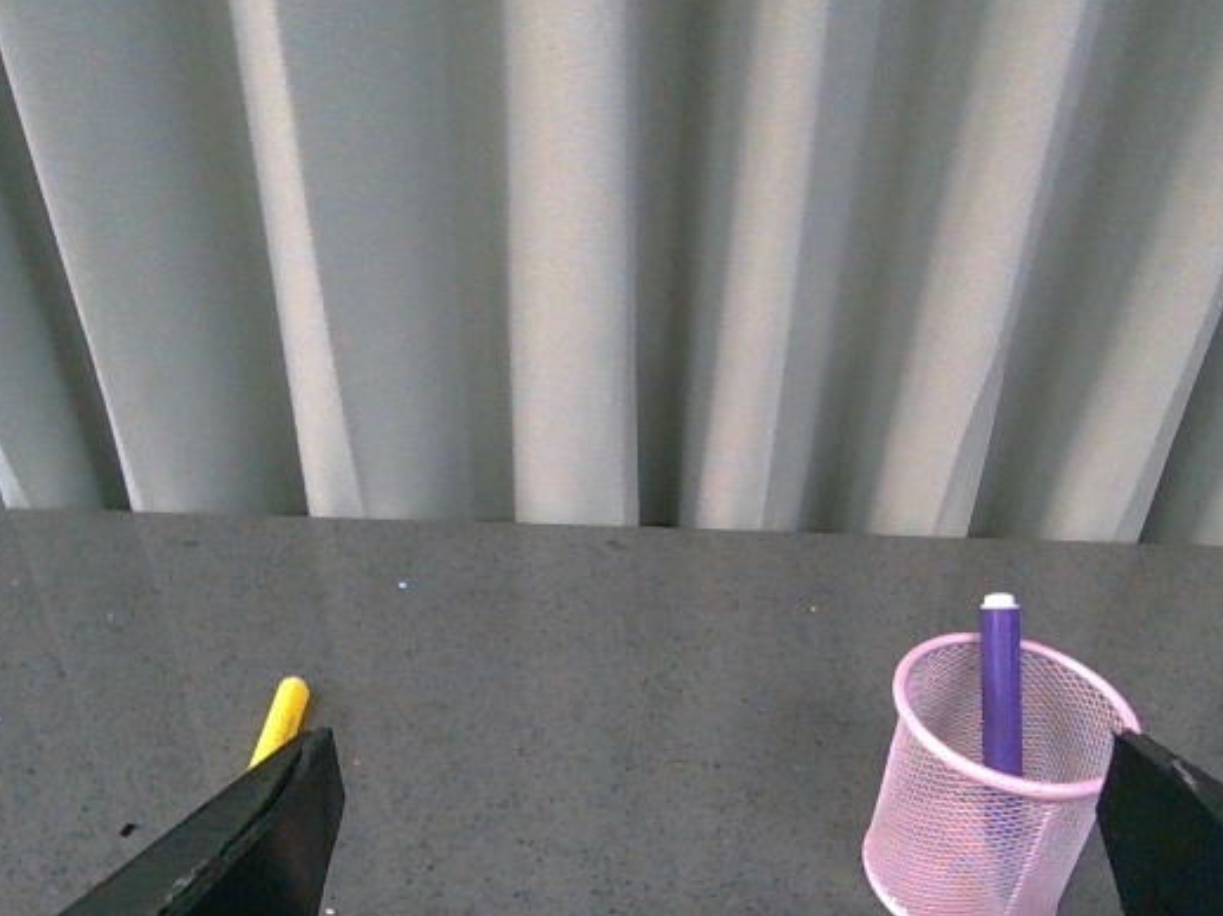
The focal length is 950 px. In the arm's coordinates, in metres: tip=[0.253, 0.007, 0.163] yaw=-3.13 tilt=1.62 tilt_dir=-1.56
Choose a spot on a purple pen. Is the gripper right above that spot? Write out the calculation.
Purple pen: at (999, 610)
Going straight down, the gripper lands: below the picture
Offset right in the picture ≈ 0.143 m
Offset up in the picture ≈ 0.239 m
Picture right, in the arm's axes = (cos(yaw), sin(yaw)) = (cos(-3.13), sin(-3.13)) = (-1.000, -0.012)
Picture up, in the arm's axes = (-sin(yaw), cos(yaw)) = (0.012, -1.000)
Move = offset right × picture right + offset up × picture up = 0.143 × (-1.000, -0.012) + 0.239 × (0.012, -1.000) = (-0.140, -0.241) m
Target = tip + move = (0.253, 0.007) + (-0.140, -0.241) = (0.113, -0.234) m
Length of the move = √((-0.140)² + (-0.241)²) = 0.279 m
Lined up (within 0.02 m)? 0.279 ≥ 0.02, so no
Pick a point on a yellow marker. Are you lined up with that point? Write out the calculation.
Yellow marker: at (298, 692)
Going straight down, the gripper lands: below the picture
Offset right in the picture ≈ -0.166 m
Offset up in the picture ≈ 0.314 m
Picture right, in the arm's axes = (cos(yaw), sin(yaw)) = (cos(-3.13), sin(-3.13)) = (-1.000, -0.012)
Picture up, in the arm's axes = (-sin(yaw), cos(yaw)) = (0.012, -1.000)
Move = offset right × picture right + offset up × picture up = -0.166 × (-1.000, -0.012) + 0.314 × (0.012, -1.000) = (0.170, -0.312) m
Target = tip + move = (0.253, 0.007) + (0.170, -0.312) = (0.423, -0.305) m
Length of the move = √(0.170² + (-0.312)²) = 0.355 m
Lined up (within 0.02 m)? 0.355 ≥ 0.02, so no
